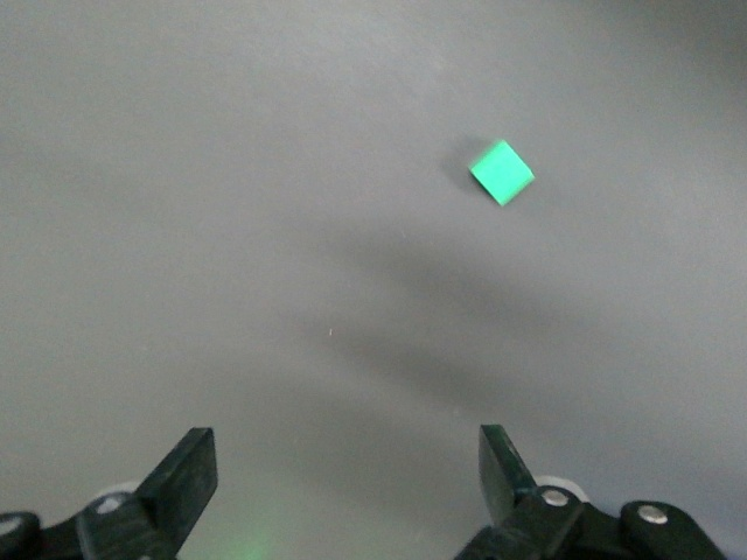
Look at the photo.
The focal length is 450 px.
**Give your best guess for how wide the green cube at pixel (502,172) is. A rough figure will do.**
around 46 mm

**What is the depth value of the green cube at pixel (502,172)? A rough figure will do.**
around 396 mm

